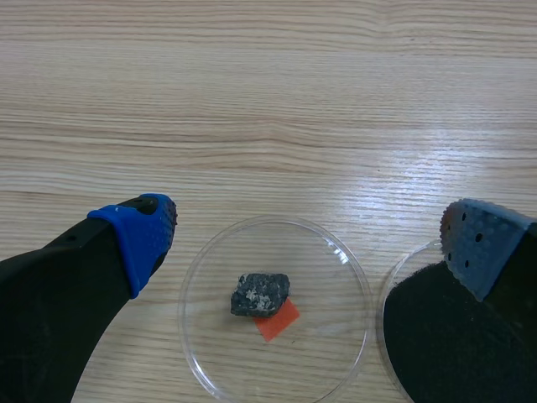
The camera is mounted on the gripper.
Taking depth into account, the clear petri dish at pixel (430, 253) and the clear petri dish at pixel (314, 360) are 8.1 centimeters apart.
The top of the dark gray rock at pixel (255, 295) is 2.4 centimeters above the table.
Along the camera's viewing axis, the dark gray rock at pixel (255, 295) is 14.5 centimeters out.
